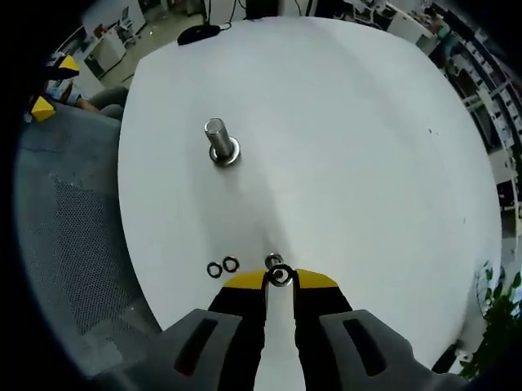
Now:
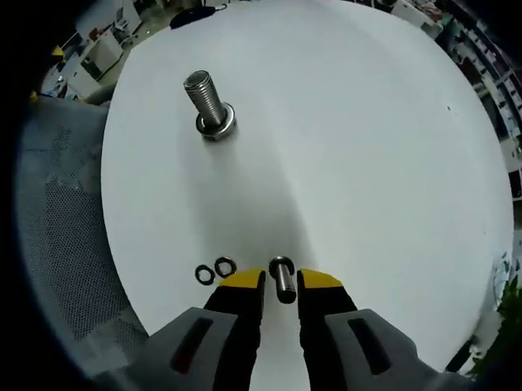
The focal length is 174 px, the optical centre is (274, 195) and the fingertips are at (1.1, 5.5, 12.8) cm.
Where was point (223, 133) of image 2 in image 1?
[231, 162]
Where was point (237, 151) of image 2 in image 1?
[241, 178]
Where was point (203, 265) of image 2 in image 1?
[213, 262]
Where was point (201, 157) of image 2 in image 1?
[212, 179]
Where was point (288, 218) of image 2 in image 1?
[283, 228]
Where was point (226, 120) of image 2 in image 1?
[233, 153]
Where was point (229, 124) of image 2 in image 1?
[236, 156]
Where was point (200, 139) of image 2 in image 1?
[211, 165]
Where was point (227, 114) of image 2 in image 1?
[234, 148]
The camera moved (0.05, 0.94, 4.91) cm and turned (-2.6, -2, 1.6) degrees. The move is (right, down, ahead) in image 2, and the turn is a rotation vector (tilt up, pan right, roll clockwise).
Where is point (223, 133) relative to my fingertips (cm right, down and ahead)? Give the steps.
Match in image 1: (231, 162)
Lens distortion: too large to triangulate
Depth ~ 13.7 cm
Right of the camera ~ -4.3 cm
Down from the camera ~ -5.4 cm
From the fingertips = (right, down, depth) - fingertips = (-4.3, -5.4, 13.7) - (1.1, 5.5, 12.8) = (-5.4, -10.9, 0.9) cm
Would the fingertips close on that exact spot? no
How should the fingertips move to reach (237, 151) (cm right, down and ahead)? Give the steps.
Match in image 1: (241, 178)
Lens distortion: small
Corrected for the turn = (241, 178) rotated by (2.6, 2, -1.6) degrees = (247, 171)
Shift in y = 171 - 151 = 20 px
Pixels from centre = 171 - 195 = -24 px
Depth = (focal length * move down - pixels from centre * move ahead) / shift = (174 * 0.94 - (-24) * 4.91) / 20 = (163.56 - (-117.84)) / 20 = 281.4 / 20 = 14.1 cm
Right of the camera ~ -3.1 cm
Down from the camera ~ -3.7 cm
From the fingertips = (right, down, depth) - fingertips = (-3.1, -3.7, 14.1) - (1.1, 5.5, 12.8) = (-4.2, -9.2, 1.3) cm
Would the fingertips close on that exact spot? no
